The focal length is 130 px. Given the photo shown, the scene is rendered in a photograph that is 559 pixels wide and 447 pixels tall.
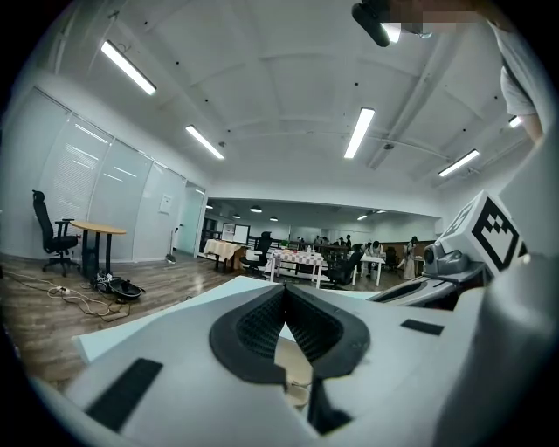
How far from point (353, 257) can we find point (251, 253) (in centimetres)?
197.0

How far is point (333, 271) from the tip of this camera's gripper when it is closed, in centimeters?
242.5

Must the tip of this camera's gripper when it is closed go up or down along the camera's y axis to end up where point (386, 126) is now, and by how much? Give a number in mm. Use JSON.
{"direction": "up", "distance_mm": 2070}

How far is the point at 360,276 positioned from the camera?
3746mm

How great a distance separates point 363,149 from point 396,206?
1824 millimetres

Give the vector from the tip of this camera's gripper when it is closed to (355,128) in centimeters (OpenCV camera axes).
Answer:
(111.7, -146.5, 148.9)

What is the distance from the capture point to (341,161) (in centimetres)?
348.5

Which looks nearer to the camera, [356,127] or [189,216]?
[356,127]

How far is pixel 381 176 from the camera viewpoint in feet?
10.51

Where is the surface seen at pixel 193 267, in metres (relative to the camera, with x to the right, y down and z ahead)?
(-2.081, 1.100, 2.718)

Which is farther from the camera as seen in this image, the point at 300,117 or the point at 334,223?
the point at 334,223

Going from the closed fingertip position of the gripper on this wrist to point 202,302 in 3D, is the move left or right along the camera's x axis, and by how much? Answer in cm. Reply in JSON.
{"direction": "left", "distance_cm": 28.0}

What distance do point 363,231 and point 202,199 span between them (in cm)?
595.3

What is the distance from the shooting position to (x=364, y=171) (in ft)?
10.89

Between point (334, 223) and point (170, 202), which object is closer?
point (170, 202)

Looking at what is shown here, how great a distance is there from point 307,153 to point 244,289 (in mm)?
3913

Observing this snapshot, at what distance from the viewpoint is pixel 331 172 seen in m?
3.50

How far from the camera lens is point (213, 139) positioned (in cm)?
311.0

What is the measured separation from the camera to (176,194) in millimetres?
2943

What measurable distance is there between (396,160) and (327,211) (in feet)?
9.35

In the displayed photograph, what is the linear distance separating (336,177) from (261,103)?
2644 millimetres

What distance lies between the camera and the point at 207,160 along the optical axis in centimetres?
384.2

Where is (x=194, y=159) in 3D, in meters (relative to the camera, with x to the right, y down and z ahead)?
(-2.573, -1.860, 3.302)

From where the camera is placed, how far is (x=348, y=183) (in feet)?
11.07

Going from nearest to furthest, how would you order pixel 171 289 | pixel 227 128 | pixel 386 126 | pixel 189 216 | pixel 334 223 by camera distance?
pixel 171 289 → pixel 386 126 → pixel 227 128 → pixel 189 216 → pixel 334 223

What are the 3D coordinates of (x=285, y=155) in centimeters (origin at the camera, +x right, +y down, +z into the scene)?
(13.5, -203.5, 381.6)

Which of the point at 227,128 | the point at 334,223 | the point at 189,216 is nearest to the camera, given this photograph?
the point at 227,128
